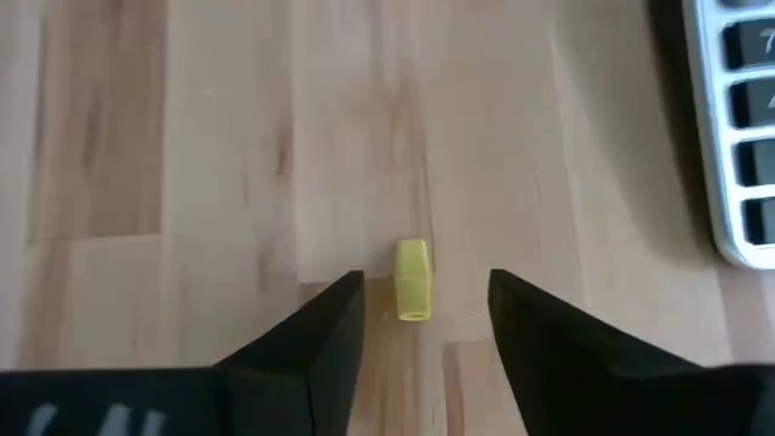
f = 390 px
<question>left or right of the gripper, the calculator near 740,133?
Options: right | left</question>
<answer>right</answer>
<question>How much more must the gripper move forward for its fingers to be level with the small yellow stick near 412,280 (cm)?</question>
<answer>0.9cm.</answer>
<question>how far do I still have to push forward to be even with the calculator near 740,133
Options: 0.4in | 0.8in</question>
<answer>0.8in</answer>
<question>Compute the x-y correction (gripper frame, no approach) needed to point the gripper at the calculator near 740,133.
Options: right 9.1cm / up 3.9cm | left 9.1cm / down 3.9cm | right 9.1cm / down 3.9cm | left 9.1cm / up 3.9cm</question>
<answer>right 9.1cm / up 3.9cm</answer>
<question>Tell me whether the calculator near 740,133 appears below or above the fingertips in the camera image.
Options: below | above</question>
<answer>above</answer>
